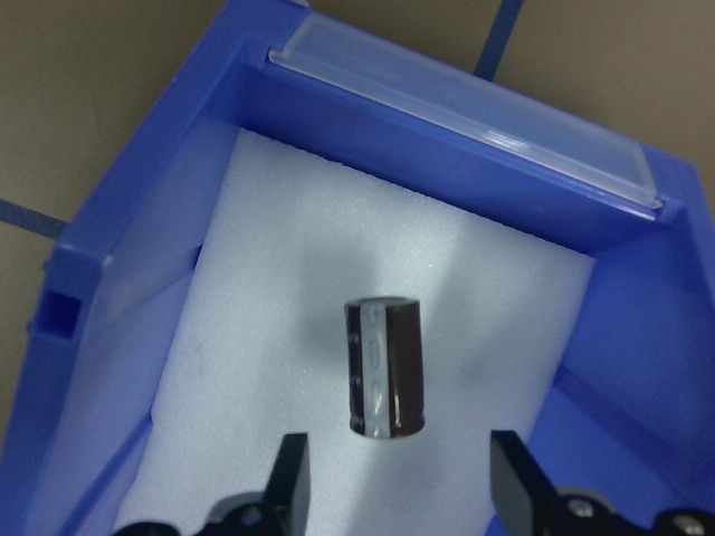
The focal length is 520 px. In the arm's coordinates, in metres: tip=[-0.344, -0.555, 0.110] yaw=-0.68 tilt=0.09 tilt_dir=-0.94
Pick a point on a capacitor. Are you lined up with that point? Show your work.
Capacitor: at (383, 324)
Where the gripper would land: (383, 408)
Error right in the picture: about 0.001 m
Error up in the picture: about 0.033 m
Picture right, in the arm's axes = (cos(yaw), sin(yaw)) = (cos(-0.68), sin(-0.68)) = (0.778, -0.629)
Picture up, in the arm's axes = (-sin(yaw), cos(yaw)) = (0.629, 0.778)
Move = error right * picture right + error up * picture up = 0.001 * (0.778, -0.629) + 0.033 * (0.629, 0.778) = (0.022, 0.025) m
Target = tip + move = (-0.344, -0.555) + (0.022, 0.025) = (-0.322, -0.530) m
Length of the move = sqrt(0.022^2 + 0.025^2) = 0.033 m
Lined up (within 0.02 m)? 0.033 >= 0.02, so no
